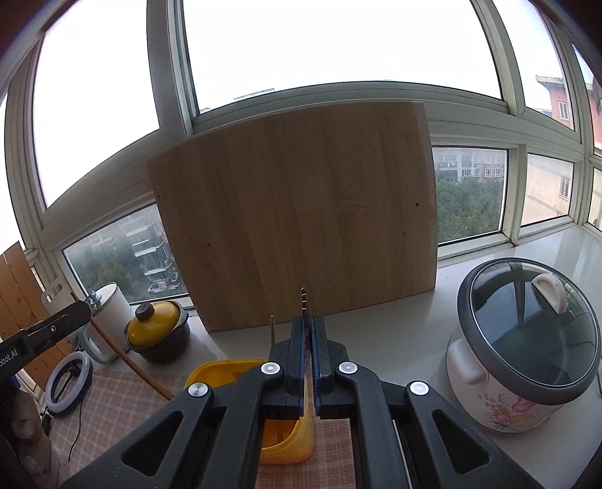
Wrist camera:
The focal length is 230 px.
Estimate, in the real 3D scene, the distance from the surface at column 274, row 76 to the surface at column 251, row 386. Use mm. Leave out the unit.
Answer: 540
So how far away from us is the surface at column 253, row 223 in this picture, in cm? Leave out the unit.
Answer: 41.2
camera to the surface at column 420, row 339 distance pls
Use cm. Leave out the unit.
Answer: 38.1
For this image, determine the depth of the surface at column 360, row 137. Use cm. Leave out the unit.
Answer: 35.7
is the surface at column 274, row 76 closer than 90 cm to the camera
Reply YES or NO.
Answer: YES
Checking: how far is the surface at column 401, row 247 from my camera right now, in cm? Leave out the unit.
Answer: 44.0
